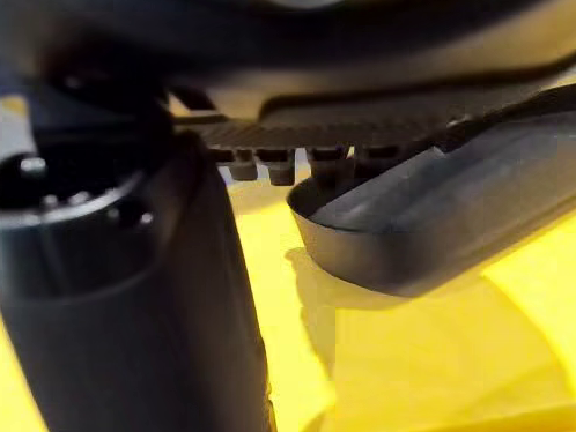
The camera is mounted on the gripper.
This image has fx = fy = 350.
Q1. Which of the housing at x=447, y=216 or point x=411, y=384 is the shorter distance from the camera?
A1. point x=411, y=384

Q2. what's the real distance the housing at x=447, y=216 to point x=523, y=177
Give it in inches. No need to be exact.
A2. 2 inches

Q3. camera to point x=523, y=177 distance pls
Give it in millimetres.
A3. 166 millimetres

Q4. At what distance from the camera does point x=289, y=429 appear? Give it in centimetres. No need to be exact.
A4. 13 centimetres

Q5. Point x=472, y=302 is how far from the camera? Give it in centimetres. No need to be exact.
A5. 15 centimetres

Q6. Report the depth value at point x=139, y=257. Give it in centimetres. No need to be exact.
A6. 5 centimetres

